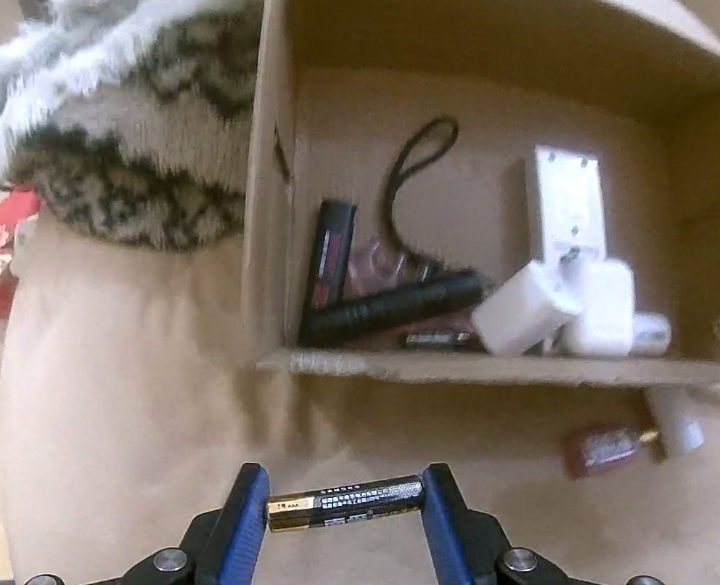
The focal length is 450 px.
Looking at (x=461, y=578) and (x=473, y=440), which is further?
(x=473, y=440)

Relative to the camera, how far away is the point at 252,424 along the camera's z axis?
0.682ft

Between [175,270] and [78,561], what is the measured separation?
17.4 cm

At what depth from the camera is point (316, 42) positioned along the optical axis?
227 mm

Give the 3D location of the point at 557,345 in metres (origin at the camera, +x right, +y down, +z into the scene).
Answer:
(0.107, 0.026, 0.224)

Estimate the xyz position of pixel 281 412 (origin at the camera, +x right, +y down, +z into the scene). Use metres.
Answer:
(-0.038, 0.059, 0.212)

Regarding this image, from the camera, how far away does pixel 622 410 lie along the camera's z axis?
0.742ft

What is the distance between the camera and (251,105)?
0.22 m

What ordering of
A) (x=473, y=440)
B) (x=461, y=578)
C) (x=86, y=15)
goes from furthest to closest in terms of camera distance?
1. (x=86, y=15)
2. (x=473, y=440)
3. (x=461, y=578)

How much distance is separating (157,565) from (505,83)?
0.30 meters

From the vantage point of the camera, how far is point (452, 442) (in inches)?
8.35

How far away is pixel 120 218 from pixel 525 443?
0.871 feet

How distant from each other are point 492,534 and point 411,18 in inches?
9.11

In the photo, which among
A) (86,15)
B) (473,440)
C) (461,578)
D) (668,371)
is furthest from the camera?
(86,15)

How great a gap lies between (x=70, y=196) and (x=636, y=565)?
0.41 m

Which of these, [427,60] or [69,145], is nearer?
[69,145]

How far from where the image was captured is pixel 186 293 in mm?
240

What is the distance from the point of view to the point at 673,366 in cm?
18.8

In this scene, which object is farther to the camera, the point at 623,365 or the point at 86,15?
the point at 86,15

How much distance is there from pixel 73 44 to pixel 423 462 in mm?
347

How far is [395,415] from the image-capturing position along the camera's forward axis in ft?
0.71

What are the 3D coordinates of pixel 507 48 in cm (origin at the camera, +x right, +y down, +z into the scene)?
(8.4, -14.3, 22.1)

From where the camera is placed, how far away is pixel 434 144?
10.03 inches
